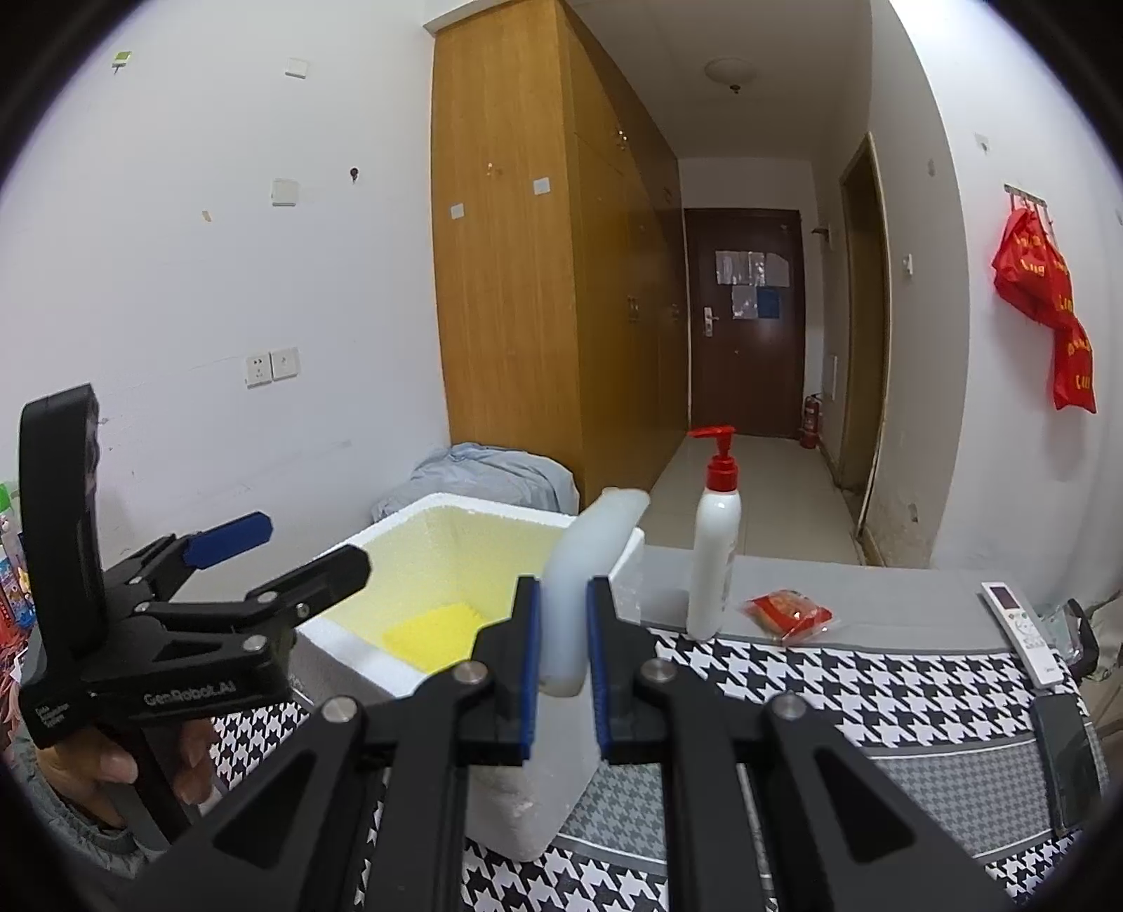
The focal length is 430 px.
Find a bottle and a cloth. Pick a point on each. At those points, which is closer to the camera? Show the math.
Bottle: at (719, 508), depth ≈ 34.2 cm
Cloth: at (489, 473), depth ≈ 150.4 cm
Comparison: 34.2 < 150.4
Closer: bottle
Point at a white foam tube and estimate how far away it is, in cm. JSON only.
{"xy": [594, 539], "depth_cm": 14.1}
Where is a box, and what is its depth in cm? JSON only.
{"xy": [446, 549], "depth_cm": 33.0}
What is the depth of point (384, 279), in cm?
129.6
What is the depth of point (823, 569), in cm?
45.8
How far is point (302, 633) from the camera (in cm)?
17.6
